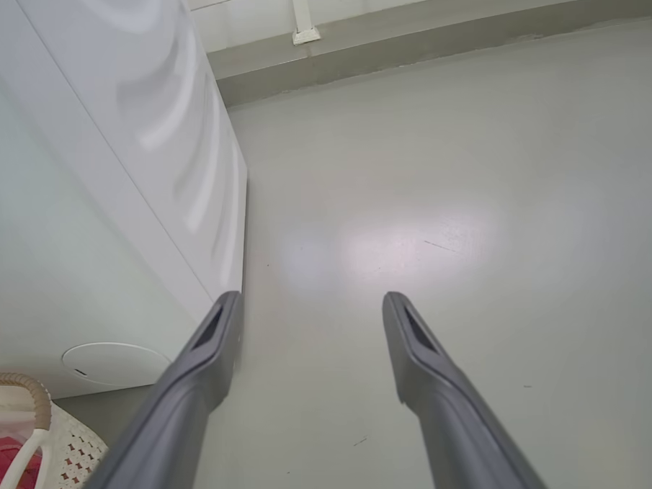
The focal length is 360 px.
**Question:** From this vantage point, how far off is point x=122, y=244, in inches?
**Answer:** Roughly 9.5 in

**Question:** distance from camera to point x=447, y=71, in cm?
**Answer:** Roughly 80.5 cm

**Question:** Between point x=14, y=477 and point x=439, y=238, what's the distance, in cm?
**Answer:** Roughly 51.0 cm

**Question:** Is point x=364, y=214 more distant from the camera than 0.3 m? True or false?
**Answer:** True

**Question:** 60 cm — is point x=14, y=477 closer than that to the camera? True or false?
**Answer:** True

